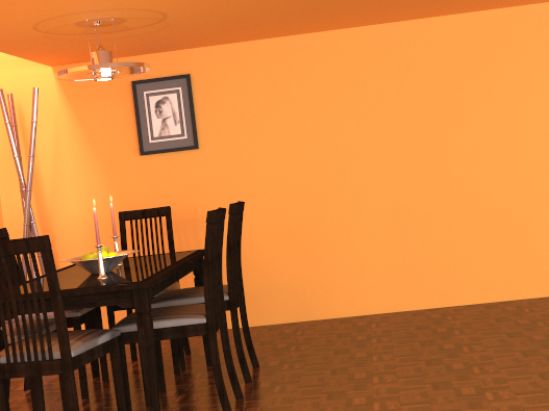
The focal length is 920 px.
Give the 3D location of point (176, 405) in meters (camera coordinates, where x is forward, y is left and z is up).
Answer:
(3.88, 0.41, -0.83)

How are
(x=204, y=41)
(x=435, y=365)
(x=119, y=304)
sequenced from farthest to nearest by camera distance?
(x=204, y=41) > (x=435, y=365) > (x=119, y=304)

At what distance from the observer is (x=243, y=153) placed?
556 cm

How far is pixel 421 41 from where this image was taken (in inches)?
214

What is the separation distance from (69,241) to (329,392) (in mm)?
2482

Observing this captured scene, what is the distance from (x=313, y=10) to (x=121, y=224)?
1.52 meters

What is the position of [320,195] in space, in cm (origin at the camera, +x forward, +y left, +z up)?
(553, -27, 6)

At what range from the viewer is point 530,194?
5407 millimetres

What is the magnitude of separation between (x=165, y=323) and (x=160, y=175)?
2.17 metres

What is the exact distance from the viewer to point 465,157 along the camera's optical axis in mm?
5433

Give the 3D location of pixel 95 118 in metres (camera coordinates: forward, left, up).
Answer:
(5.64, 1.10, 0.54)

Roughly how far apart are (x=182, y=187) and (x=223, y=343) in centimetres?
193

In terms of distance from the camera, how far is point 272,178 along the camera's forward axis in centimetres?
555

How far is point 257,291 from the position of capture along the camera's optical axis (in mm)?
5596

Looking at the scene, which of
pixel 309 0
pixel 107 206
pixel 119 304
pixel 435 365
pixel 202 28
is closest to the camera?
pixel 119 304

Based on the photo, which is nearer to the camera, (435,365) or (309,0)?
(435,365)

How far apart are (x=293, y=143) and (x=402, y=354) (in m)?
1.67

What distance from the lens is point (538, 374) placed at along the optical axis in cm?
368

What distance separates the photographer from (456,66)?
5.41 metres

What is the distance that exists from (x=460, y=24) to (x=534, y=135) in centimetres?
78

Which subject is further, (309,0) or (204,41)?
(204,41)

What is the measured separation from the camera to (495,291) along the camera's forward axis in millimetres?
5457

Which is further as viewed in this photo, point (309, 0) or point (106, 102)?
point (106, 102)
